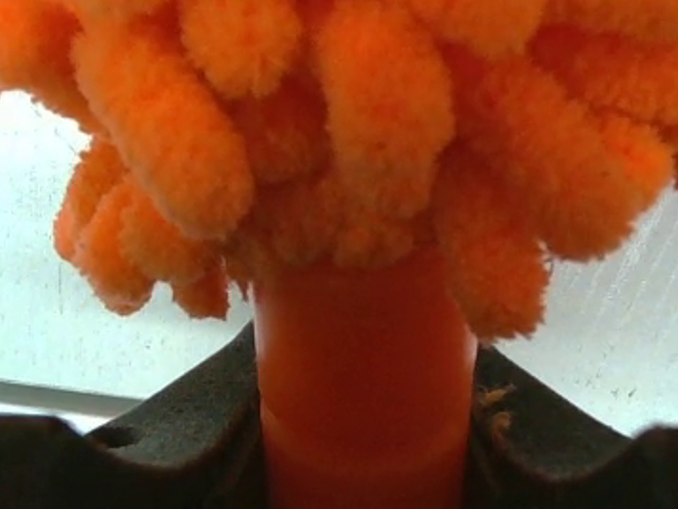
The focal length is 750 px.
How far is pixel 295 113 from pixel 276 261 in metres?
0.01

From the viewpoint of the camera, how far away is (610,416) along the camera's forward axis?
177 millimetres

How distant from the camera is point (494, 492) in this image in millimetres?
66

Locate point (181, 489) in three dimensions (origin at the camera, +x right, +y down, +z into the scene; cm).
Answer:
(-1.1, 1.7, 5.5)

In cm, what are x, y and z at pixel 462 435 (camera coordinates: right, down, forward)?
(1.4, 2.0, 8.3)

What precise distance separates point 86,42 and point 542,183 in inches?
1.50

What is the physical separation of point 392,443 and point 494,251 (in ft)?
0.09

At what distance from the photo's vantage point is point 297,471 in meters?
0.08

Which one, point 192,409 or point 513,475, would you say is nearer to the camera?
point 513,475

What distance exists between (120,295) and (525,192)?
40mm

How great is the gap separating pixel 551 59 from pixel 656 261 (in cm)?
11.0

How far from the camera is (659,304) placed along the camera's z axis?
0.16m

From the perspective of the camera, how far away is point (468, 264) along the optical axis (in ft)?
0.21

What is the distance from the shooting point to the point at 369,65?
0.186 feet

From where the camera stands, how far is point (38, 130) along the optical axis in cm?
13.8

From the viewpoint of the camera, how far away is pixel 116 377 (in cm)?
16.8

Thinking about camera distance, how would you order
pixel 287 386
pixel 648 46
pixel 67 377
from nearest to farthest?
pixel 648 46 < pixel 287 386 < pixel 67 377

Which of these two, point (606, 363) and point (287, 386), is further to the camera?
point (606, 363)

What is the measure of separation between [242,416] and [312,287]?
0.80 inches

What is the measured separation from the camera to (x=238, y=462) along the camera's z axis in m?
0.07

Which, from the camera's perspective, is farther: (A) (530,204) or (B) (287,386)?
(B) (287,386)

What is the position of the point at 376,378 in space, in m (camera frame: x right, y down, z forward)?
(0.004, 0.012, 0.076)

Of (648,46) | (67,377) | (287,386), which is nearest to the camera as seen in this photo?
(648,46)
